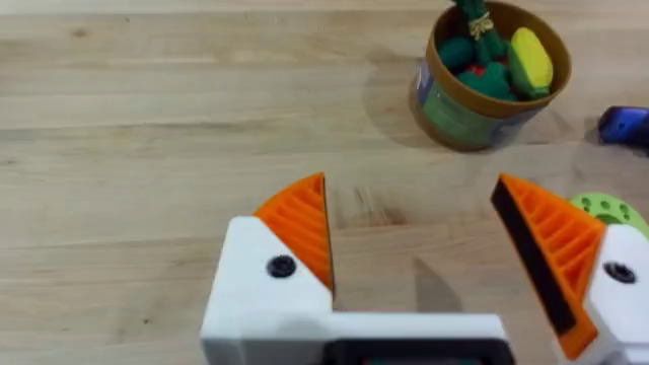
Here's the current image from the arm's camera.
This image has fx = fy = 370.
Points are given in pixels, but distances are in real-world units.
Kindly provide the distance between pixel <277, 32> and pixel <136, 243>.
0.20 m
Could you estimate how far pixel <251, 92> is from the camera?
0.29 m
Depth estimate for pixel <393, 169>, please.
0.28 m
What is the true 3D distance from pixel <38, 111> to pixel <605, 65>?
0.48 m
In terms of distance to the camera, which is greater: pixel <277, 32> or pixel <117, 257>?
pixel <277, 32>
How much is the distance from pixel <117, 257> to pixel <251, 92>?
0.15 m
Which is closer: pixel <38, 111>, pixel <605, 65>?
pixel <38, 111>
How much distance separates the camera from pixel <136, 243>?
0.24 m
